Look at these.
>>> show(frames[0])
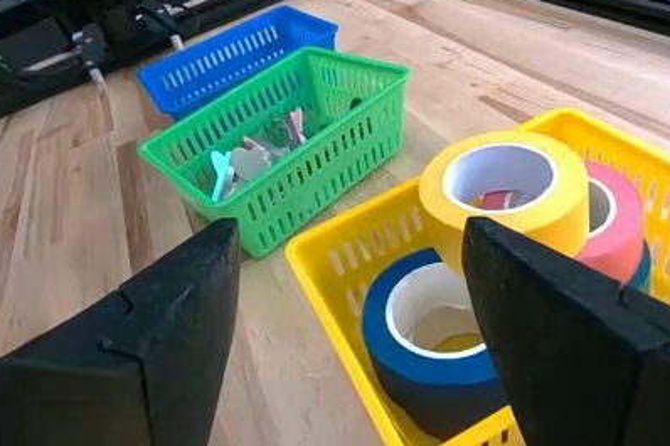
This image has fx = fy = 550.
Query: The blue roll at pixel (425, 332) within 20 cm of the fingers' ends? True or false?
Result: True.
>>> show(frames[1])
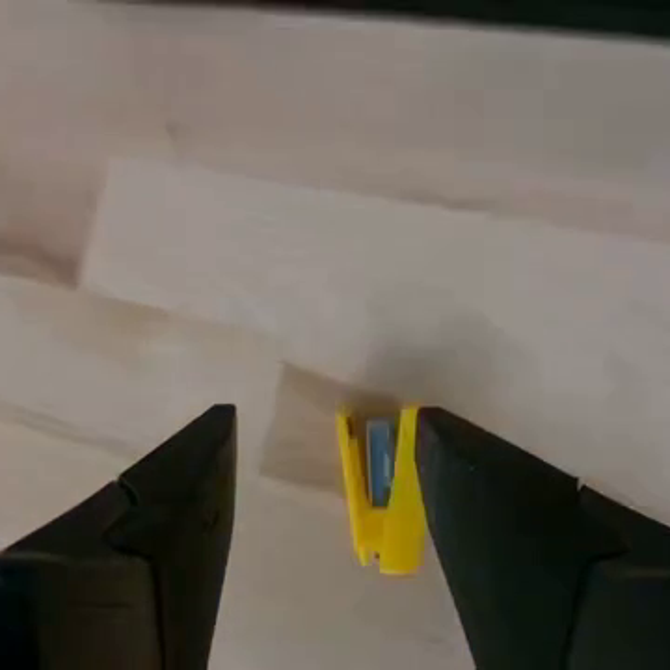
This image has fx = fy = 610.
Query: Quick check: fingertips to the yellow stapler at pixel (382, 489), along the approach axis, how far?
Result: Still 2.9 cm.
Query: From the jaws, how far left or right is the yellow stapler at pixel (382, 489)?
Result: 1.5 cm right, approximately.
